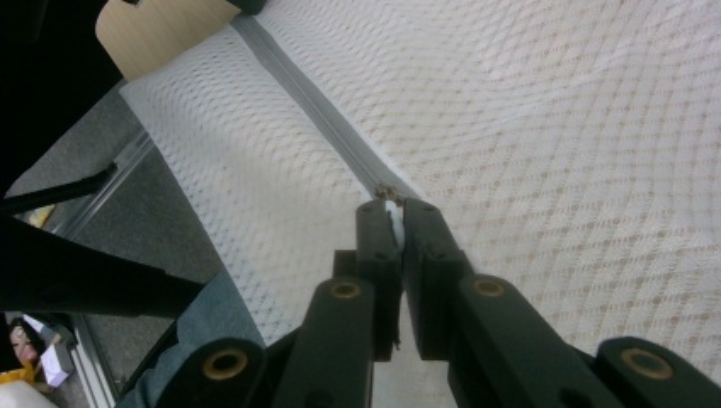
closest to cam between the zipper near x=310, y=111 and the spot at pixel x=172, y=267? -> The zipper near x=310, y=111.
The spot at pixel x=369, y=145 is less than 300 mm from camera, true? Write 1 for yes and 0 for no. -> 1
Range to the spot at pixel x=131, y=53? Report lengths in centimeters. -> 29.3 cm.
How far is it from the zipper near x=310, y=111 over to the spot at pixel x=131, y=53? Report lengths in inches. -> 7.4 in.
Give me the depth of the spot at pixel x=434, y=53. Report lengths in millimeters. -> 194 mm.
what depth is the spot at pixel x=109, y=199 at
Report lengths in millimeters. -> 1232 mm.
